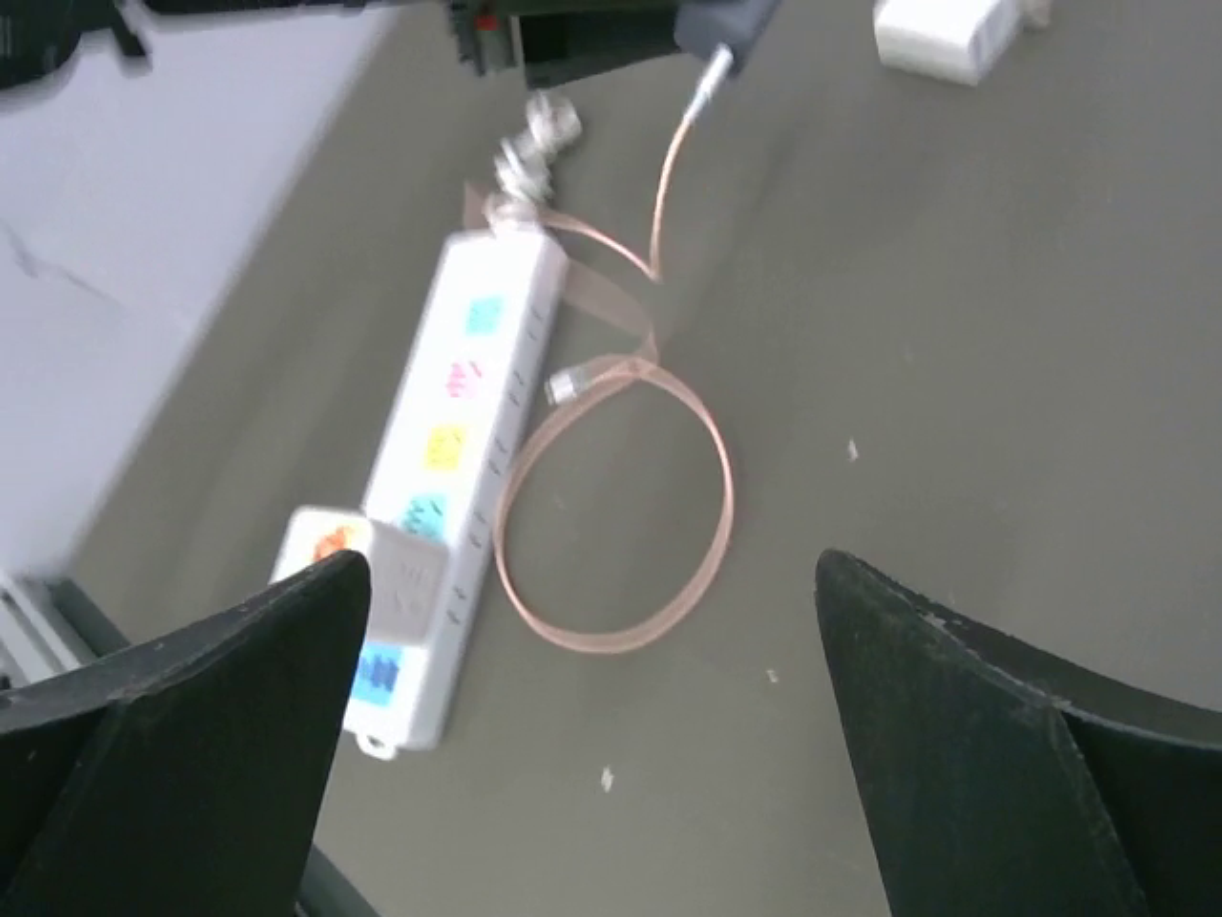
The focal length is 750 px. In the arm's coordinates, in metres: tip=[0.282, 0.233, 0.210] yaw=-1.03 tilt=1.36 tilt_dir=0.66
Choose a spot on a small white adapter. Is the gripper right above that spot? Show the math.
Small white adapter: pixel (944, 39)
Going straight down, the gripper lands at: (818, 702)
Offset right in the image ≈ 0.107 m
Offset up in the image ≈ 0.305 m
Image right, in the arm's axes = (cos(yaw), sin(yaw)) = (cos(-1.03), sin(-1.03)) = (0.515, -0.857)
Image up, in the arm's axes = (-sin(yaw), cos(yaw)) = (0.857, 0.515)
Move = offset right × image right + offset up × image up = 0.107 × (0.515, -0.857) + 0.305 × (0.857, 0.515) = (0.316, 0.065) m
Target = tip + move = (0.282, 0.233) + (0.316, 0.065) = (0.598, 0.298) m
Distance to move = √(0.316² + 0.065²) = 0.323 m
Lined up (within 0.02 m)? 0.323 ≥ 0.02, so no
